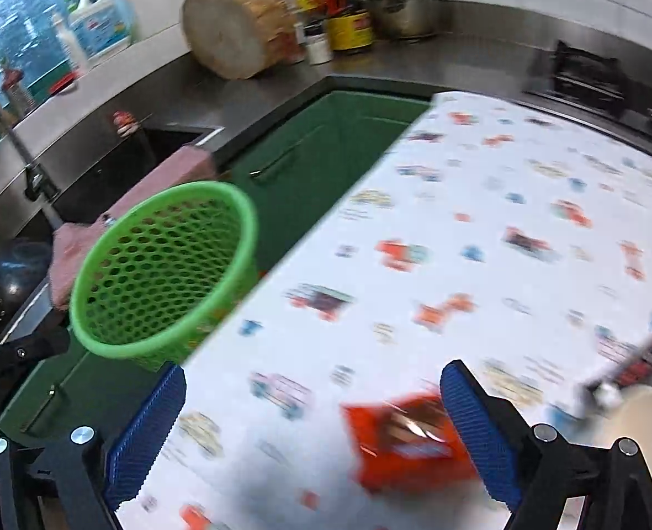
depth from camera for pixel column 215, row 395 252 millimeters or so.
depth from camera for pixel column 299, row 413 Looks like 232 millimeters.
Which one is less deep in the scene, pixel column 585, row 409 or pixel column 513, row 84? Pixel column 585, row 409 is nearer.
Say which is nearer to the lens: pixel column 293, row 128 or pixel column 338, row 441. Pixel column 338, row 441 is nearer the lens.
